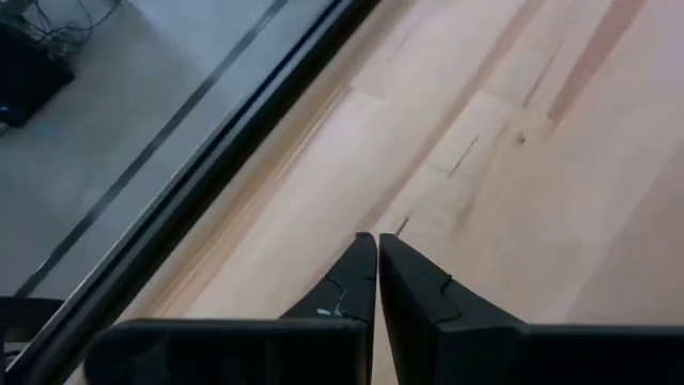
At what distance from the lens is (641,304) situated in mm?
131

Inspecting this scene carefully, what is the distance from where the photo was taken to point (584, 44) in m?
0.18

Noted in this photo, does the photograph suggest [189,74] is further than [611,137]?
Yes

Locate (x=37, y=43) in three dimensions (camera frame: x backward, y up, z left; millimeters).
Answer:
(-1937, 858, 1729)

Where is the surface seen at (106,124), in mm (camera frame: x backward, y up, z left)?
(-1821, 376, 1263)

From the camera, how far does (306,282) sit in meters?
0.18

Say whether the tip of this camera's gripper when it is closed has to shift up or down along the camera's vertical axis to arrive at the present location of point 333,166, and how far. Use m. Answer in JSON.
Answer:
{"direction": "up", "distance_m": 0.036}

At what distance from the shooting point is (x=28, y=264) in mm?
1605

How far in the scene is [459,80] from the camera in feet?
0.64

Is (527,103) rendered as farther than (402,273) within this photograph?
Yes

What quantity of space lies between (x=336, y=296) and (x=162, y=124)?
1.86 metres

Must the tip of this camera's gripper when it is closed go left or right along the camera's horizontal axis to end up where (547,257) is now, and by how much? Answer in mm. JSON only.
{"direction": "right", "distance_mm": 77}

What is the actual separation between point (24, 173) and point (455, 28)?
8.177 ft

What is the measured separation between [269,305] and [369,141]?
104mm

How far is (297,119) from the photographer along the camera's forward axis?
22.2cm

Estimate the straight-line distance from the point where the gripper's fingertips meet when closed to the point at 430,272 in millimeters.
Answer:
33

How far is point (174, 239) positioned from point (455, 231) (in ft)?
0.55

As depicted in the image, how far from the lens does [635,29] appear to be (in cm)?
17.4

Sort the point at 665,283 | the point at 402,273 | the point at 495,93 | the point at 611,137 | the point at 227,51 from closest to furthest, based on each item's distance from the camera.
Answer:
the point at 402,273 → the point at 665,283 → the point at 611,137 → the point at 495,93 → the point at 227,51

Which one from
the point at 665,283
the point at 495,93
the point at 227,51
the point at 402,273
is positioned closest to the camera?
the point at 402,273

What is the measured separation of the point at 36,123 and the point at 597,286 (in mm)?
2749

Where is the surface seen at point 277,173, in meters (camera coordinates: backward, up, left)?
(-0.211, 0.013, 0.041)

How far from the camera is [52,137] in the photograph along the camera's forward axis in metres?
1.94

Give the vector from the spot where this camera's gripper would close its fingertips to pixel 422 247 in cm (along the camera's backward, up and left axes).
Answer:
(-5.6, -0.6, -2.7)

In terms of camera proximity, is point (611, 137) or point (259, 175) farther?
point (259, 175)

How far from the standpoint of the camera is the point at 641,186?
0.479 ft

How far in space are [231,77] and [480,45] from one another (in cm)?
162.7
